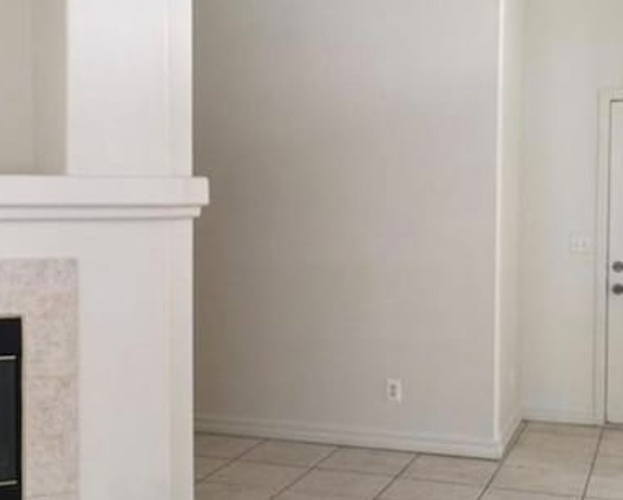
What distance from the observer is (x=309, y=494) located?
4.17 metres

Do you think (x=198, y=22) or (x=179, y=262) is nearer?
(x=179, y=262)

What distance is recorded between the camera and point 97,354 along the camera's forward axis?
331 cm

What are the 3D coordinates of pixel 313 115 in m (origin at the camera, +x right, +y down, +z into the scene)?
(0.01, -0.70, 4.93)

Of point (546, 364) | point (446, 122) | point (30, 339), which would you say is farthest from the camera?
point (546, 364)

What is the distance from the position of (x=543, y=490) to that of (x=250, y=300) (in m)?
1.77

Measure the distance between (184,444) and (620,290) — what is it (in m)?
3.17

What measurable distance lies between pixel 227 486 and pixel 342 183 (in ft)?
5.38

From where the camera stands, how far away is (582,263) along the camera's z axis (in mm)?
5726

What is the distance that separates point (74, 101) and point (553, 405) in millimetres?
3706

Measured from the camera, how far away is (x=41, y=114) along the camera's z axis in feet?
11.2

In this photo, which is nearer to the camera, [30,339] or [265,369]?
[30,339]

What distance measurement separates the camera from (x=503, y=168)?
4.83 meters

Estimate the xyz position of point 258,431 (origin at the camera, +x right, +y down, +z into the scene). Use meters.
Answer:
(-0.29, 0.98, 5.13)

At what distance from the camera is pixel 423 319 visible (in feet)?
15.8

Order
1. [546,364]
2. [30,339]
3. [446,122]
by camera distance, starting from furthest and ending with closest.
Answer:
[546,364]
[446,122]
[30,339]

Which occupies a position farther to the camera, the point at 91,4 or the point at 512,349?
the point at 512,349

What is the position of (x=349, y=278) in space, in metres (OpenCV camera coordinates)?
(0.19, 0.15, 4.93)

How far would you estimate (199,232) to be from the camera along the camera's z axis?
517 centimetres

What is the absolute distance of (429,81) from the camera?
4.73 meters

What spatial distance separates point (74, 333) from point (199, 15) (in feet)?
8.03

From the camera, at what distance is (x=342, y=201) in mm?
4912

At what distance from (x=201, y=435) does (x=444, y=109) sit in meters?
2.18
